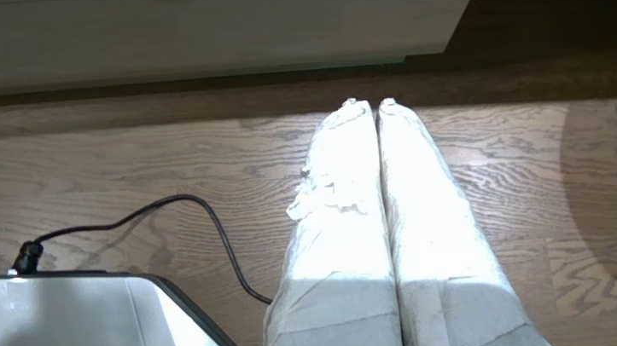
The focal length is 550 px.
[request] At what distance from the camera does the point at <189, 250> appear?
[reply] about 92.6 centimetres
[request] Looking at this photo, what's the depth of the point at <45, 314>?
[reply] about 66.1 centimetres
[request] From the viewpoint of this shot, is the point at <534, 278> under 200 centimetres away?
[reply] yes
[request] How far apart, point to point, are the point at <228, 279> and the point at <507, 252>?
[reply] about 46.1 centimetres
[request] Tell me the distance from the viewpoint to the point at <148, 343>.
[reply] about 64.9 centimetres
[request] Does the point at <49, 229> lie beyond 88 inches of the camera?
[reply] no
